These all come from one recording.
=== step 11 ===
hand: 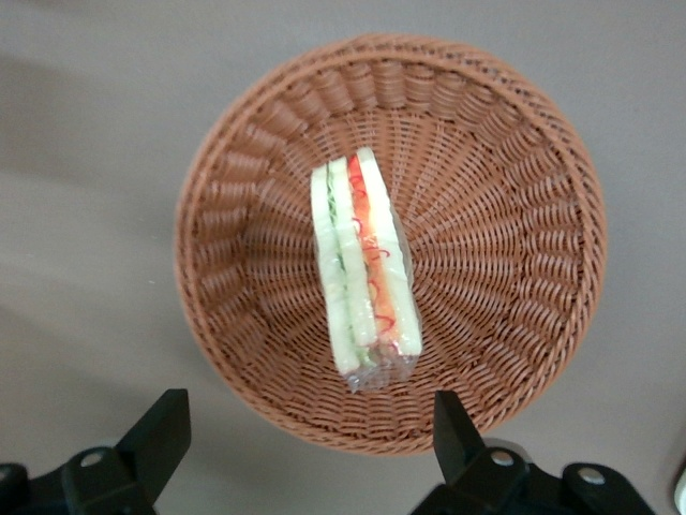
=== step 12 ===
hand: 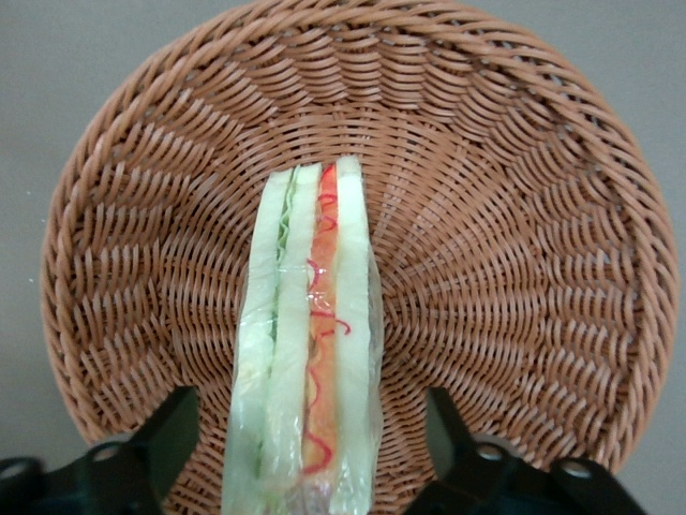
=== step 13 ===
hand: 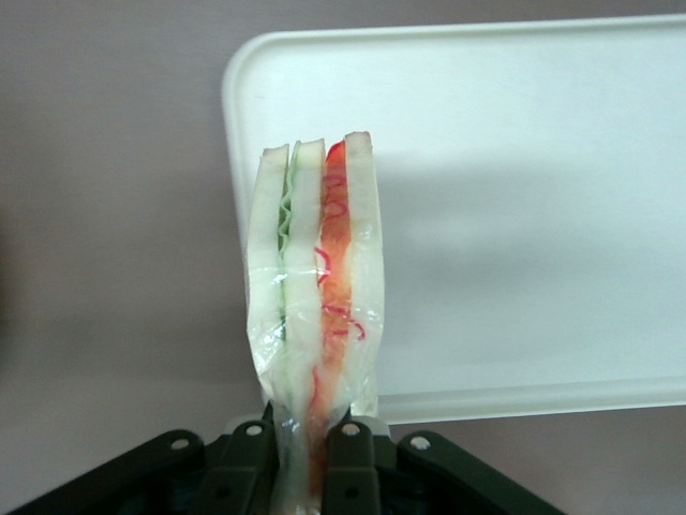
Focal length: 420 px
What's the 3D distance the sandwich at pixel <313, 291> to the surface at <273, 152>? 7.3 cm.
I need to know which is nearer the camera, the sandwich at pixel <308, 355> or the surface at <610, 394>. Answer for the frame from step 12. The sandwich at pixel <308, 355>.
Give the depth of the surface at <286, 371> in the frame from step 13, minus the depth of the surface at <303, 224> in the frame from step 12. -4.6 cm.
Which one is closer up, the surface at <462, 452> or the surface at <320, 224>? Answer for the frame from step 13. The surface at <462, 452>.
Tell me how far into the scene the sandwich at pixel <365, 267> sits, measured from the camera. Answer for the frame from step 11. 24.2 cm.
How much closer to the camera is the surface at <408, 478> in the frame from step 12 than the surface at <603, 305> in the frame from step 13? 5.2 cm.
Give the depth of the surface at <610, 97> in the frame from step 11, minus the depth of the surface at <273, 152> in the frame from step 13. 12.7 cm.
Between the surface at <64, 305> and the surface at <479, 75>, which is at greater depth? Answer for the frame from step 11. The surface at <64, 305>.
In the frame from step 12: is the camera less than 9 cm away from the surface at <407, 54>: Nope.
